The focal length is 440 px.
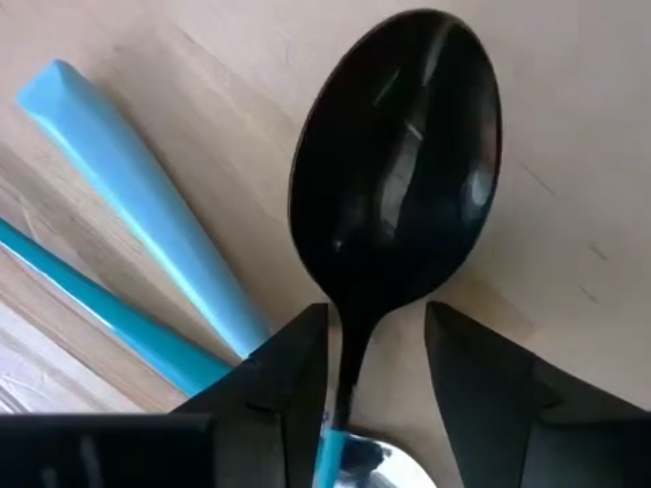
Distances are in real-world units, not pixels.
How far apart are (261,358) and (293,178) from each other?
40 millimetres

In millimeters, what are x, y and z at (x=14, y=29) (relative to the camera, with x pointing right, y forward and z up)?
(-74, 106, 51)

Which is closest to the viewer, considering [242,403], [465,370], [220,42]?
[242,403]

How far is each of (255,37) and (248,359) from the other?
0.234ft

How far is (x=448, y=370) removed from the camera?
8.9 cm

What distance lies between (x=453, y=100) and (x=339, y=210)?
3.2 cm

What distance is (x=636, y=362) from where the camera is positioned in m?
0.10

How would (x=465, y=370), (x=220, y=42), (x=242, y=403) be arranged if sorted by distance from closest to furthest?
1. (x=242, y=403)
2. (x=465, y=370)
3. (x=220, y=42)

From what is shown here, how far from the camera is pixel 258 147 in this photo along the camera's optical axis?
105 mm

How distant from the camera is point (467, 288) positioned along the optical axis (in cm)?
10.6

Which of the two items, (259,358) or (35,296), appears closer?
(259,358)

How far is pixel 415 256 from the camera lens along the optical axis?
9.6 centimetres

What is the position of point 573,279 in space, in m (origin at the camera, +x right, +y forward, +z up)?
(0.059, 0.102, -0.009)

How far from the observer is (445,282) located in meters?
0.11

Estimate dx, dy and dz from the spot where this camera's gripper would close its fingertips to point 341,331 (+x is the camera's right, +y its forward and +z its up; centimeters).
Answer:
(-1.0, 0.1, -0.2)

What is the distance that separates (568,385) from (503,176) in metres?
0.05

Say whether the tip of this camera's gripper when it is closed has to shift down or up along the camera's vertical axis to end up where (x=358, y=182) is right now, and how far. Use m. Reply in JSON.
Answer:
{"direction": "up", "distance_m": 0.033}

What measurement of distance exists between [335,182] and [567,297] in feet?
0.20

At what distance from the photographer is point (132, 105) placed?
0.349 ft

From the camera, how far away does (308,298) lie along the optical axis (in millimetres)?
111

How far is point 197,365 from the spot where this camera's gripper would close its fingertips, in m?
0.05

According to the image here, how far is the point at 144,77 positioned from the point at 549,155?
0.315ft

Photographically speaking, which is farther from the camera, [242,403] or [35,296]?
[35,296]

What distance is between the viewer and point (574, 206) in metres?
0.10

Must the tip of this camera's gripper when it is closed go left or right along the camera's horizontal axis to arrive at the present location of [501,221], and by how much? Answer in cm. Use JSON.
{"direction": "right", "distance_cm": 2.7}

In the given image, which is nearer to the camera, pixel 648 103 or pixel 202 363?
pixel 648 103

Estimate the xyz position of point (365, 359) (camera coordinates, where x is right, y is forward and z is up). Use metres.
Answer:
(0.010, 0.112, -0.030)
